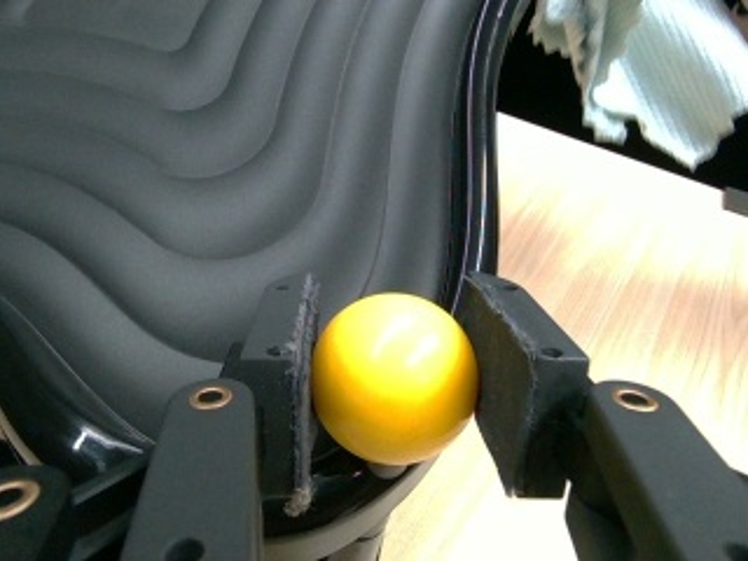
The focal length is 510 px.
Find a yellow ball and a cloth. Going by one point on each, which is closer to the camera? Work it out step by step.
Yellow ball: pixel (396, 361), depth: about 8.9 cm
Cloth: pixel (672, 73), depth: about 20.5 cm
Compare the depths: 8.9 < 20.5
Answer: yellow ball
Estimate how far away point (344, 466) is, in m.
0.096
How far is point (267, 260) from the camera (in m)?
0.154
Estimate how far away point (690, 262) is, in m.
0.376
